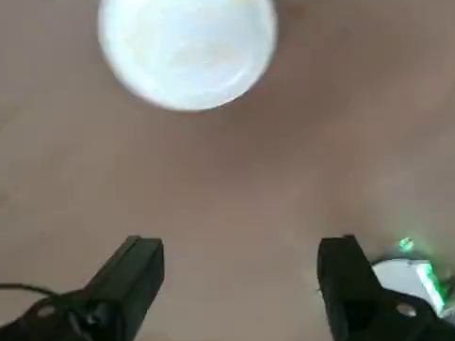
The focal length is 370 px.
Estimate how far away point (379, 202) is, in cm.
59.6
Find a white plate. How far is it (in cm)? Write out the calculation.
Location: (186, 15)
Edge pixels: (98, 25), (276, 25)
Size in pixels = 276 - 98 = 178 px
Real size ≈ 18.9 cm
Distance = focal length * real size / size in pixels = 370 * 18.9 / 178 = 39.3 cm
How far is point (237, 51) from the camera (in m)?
0.427
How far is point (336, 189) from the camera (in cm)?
56.8
